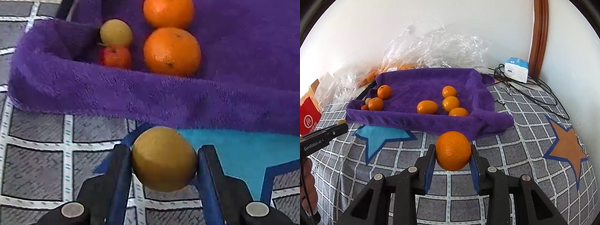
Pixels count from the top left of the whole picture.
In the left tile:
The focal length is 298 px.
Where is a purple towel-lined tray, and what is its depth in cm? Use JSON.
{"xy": [255, 114], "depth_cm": 19.3}
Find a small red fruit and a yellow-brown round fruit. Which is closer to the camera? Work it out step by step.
Small red fruit: at (115, 57), depth ≈ 20.2 cm
Yellow-brown round fruit: at (163, 159), depth ≈ 11.0 cm
Comparison: 11.0 < 20.2
Closer: yellow-brown round fruit
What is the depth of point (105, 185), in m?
0.088
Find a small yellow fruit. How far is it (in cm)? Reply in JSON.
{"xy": [115, 32], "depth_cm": 21.8}
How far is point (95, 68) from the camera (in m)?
0.173
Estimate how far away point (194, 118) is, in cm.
19.1
